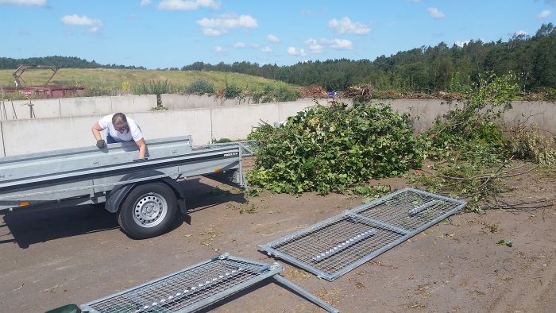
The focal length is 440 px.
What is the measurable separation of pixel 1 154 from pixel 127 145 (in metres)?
5.68

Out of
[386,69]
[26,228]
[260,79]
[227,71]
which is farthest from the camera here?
[227,71]

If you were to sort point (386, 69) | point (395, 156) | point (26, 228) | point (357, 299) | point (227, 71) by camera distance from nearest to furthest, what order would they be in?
point (357, 299) → point (26, 228) → point (395, 156) → point (386, 69) → point (227, 71)

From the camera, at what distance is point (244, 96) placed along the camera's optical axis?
22500 millimetres

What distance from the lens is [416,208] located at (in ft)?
24.3

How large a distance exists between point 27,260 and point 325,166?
541 centimetres

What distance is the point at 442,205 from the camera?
7.61 m

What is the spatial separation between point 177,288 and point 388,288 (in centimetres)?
230

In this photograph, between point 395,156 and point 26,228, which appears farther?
point 395,156

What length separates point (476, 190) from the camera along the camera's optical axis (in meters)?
8.20

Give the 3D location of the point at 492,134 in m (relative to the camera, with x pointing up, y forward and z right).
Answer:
(0.61, 12.42, 6.02)

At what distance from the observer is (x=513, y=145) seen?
1150 centimetres

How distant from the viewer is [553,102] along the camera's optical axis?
11969 mm

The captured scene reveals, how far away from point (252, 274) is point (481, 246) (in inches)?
125

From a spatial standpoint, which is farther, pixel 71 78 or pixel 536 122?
pixel 71 78

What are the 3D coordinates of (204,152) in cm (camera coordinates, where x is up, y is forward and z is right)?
(6, 687, -114)

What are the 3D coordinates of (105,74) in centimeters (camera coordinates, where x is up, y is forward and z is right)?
(1238, 6675, -2602)

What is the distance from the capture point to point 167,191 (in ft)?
21.2

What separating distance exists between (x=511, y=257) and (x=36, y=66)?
91.0 ft

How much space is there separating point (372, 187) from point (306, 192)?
1383 millimetres

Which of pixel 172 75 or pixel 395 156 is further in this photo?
pixel 172 75

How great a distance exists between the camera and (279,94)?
21656 millimetres

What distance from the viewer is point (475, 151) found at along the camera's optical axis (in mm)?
11484
